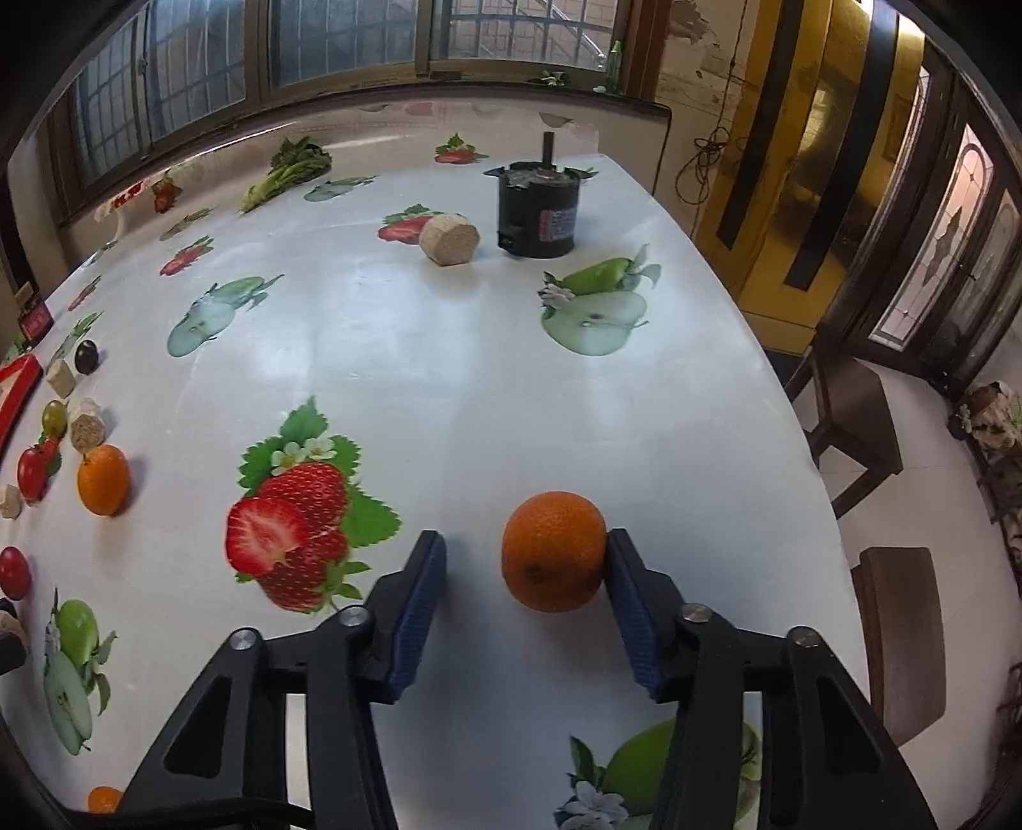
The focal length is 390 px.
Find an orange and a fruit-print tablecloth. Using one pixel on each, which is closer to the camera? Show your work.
Orange: pixel (553, 551), depth ≈ 10.5 cm
Fruit-print tablecloth: pixel (446, 356), depth ≈ 19.1 cm
Comparison: 10.5 < 19.1
Answer: orange
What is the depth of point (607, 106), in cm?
86.0
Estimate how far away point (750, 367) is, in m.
0.146
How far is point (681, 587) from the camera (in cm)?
12.1
